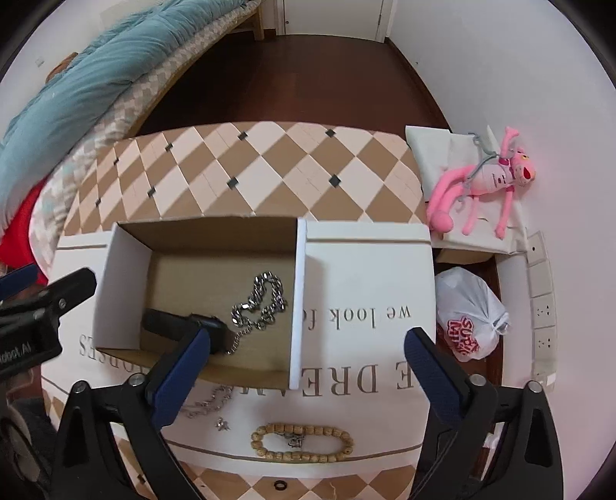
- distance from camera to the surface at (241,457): 6.6 in
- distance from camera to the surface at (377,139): 11.3 in
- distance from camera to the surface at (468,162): 22.9 in
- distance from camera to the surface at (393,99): 39.2 in
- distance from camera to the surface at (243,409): 7.3 in
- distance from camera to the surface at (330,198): 10.0 in
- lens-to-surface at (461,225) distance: 20.6 in
